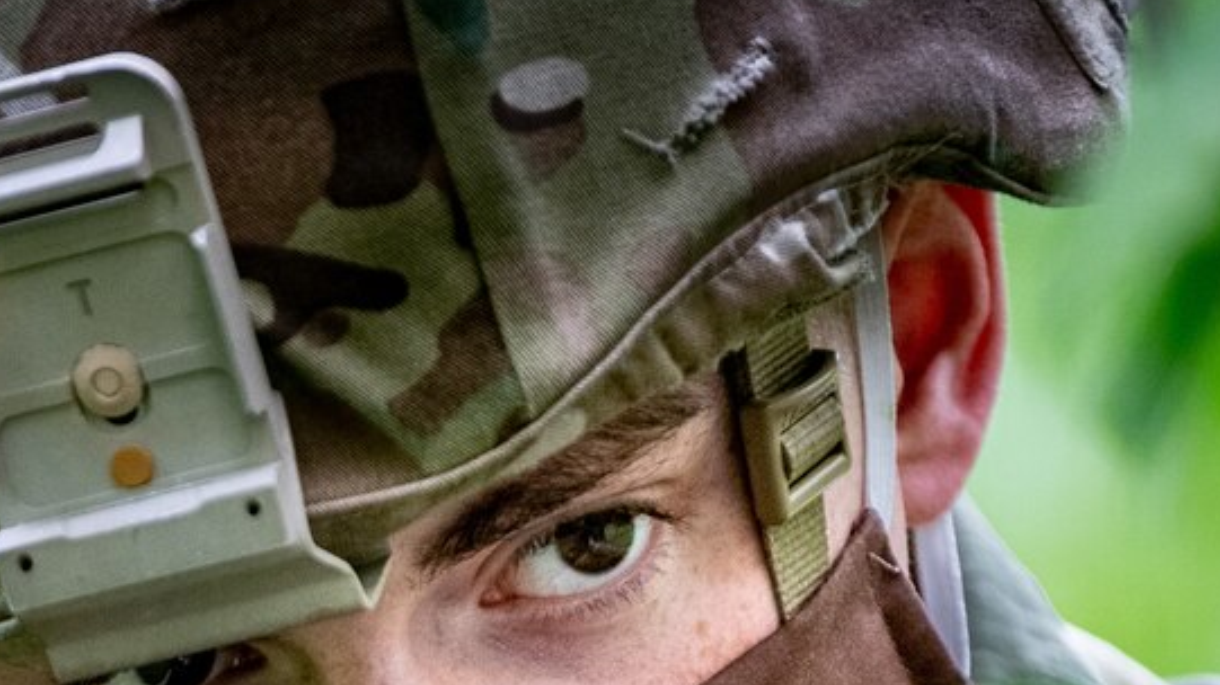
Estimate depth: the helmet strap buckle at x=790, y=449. 63 cm.
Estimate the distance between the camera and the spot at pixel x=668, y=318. 60 cm.
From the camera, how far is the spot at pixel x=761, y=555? 63 cm.
